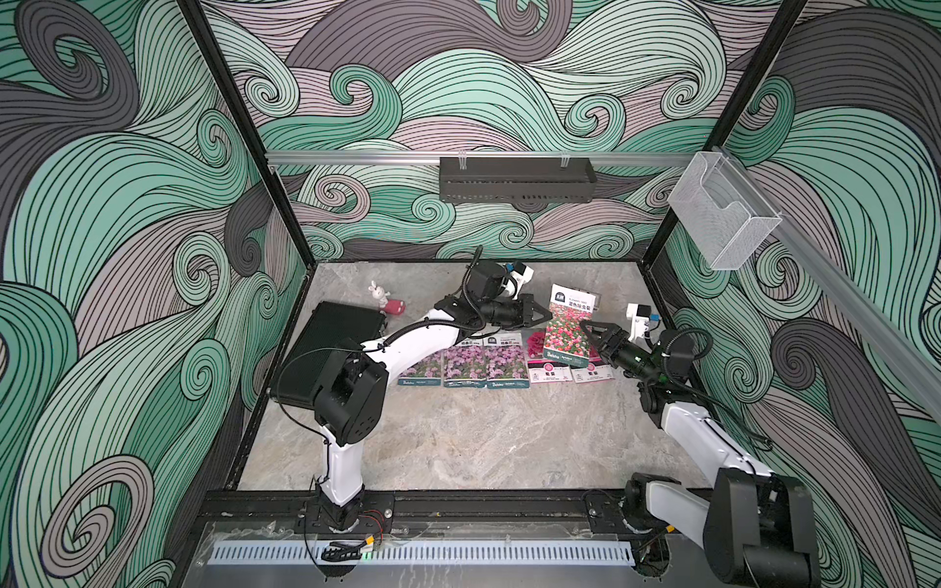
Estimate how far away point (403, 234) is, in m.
1.205
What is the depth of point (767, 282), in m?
0.793
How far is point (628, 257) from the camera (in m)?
1.274
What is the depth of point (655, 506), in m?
0.617
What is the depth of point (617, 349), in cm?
73.3
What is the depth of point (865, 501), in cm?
60.3
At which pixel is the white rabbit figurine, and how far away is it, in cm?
(379, 292), 104.7 cm
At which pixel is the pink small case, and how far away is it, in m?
(393, 306), 1.102 m
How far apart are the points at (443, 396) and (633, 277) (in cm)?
75.1
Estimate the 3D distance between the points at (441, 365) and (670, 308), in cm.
77.0
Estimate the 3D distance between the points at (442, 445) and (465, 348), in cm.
26.6
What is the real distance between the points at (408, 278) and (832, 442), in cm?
107.0
